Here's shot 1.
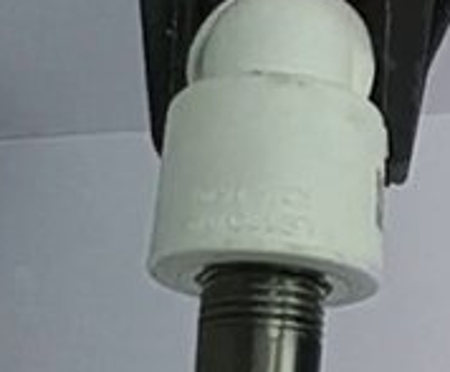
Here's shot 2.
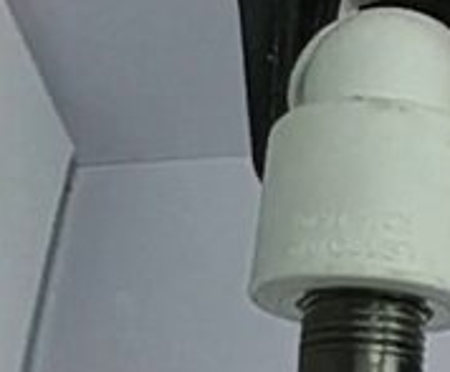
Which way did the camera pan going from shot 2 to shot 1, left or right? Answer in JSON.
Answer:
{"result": "right"}
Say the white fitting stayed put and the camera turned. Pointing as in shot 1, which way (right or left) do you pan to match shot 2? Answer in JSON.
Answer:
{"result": "left"}
